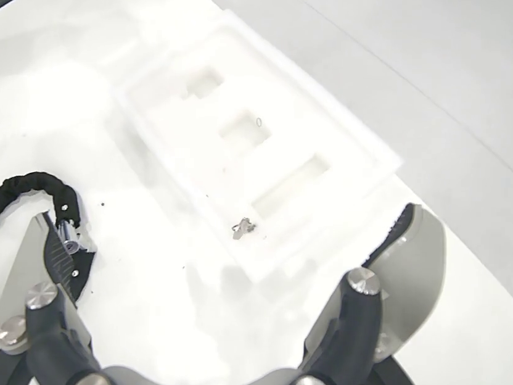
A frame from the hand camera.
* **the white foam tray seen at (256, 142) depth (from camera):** 13.7 inches
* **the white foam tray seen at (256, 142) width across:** 8.0 inches
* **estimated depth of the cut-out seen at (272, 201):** 12.7 inches
